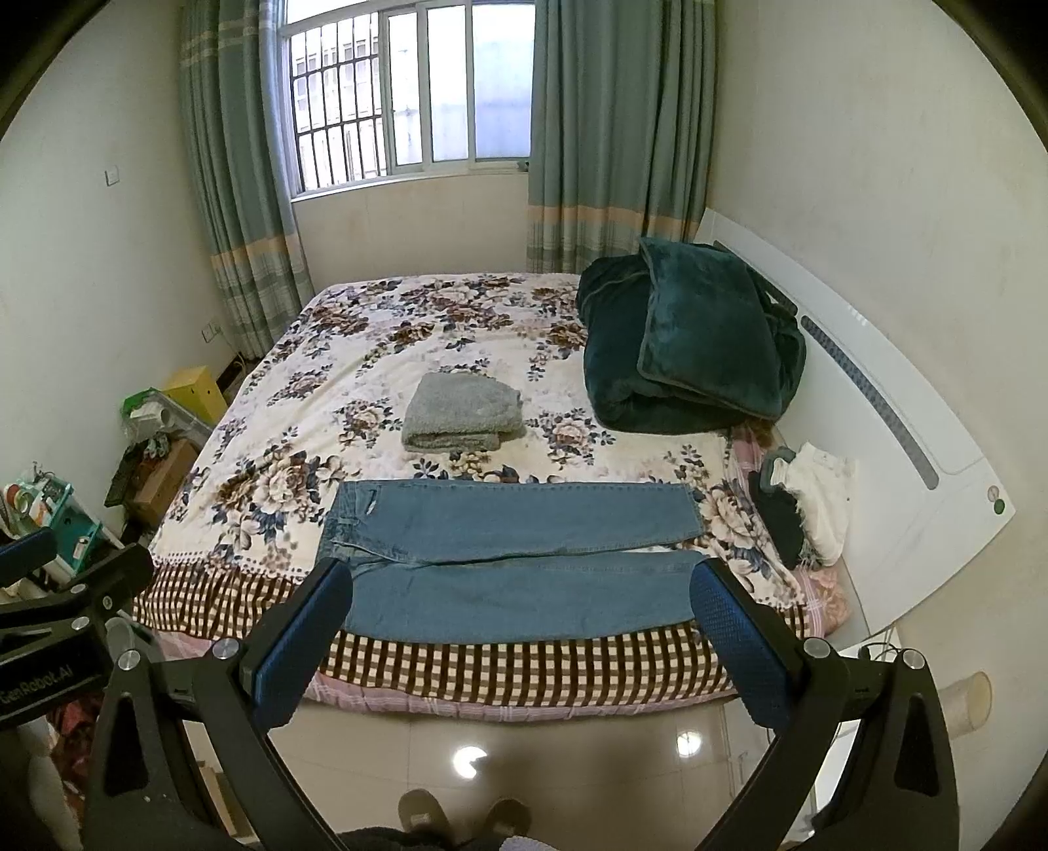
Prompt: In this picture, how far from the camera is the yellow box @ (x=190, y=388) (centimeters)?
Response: 145.1 centimeters.

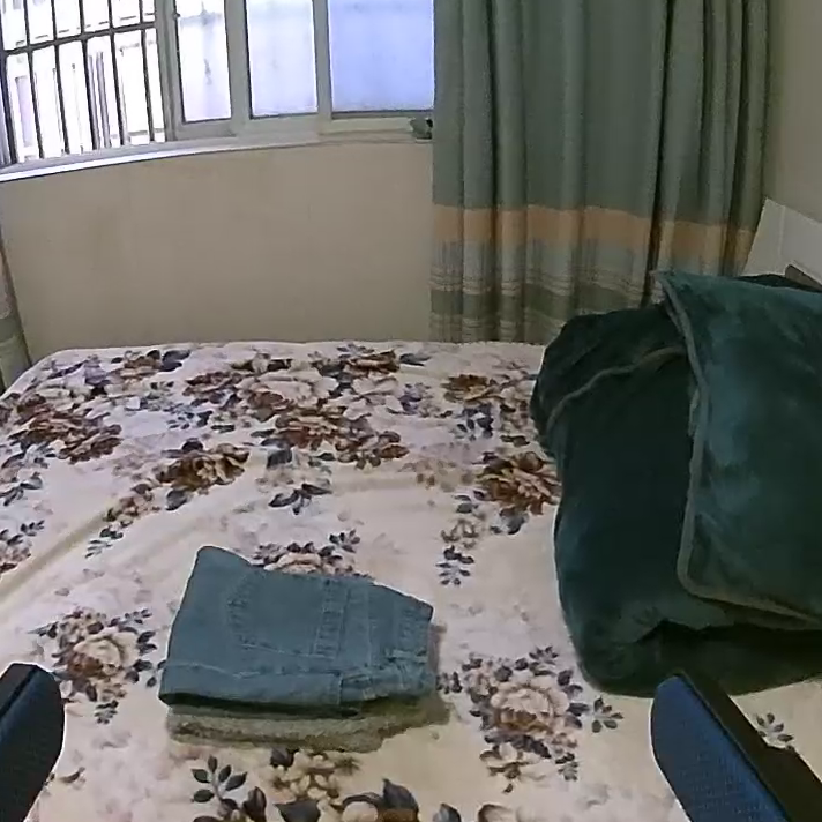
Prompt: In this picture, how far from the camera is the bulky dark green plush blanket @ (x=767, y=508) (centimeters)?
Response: 70.4 centimeters.

